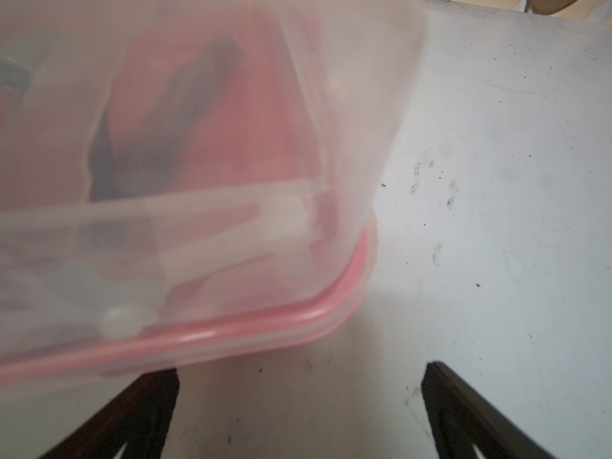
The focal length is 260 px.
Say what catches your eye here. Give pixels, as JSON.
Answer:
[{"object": "pink translucent box", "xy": [174, 159]}]

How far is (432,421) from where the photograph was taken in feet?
0.296

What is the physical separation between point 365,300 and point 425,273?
0.039 meters

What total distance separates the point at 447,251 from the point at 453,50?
0.213 metres

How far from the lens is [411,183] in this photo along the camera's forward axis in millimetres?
174

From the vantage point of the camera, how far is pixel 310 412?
0.114m

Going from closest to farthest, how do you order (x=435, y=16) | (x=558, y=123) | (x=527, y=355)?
(x=527, y=355) < (x=558, y=123) < (x=435, y=16)

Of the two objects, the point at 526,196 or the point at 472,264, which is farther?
the point at 526,196

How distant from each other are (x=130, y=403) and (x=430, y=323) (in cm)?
13.1

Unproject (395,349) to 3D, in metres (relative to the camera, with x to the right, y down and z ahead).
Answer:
(0.044, 0.056, 0.128)

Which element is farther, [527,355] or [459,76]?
[459,76]

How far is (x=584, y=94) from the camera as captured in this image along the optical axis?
238mm

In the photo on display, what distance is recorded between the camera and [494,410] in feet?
0.230

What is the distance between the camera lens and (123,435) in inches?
2.66

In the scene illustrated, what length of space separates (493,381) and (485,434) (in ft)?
0.254

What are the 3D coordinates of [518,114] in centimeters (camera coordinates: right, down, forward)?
(17.8, -9.0, 21.7)

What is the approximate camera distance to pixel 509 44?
268 mm

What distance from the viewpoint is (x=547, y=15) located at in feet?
1.009
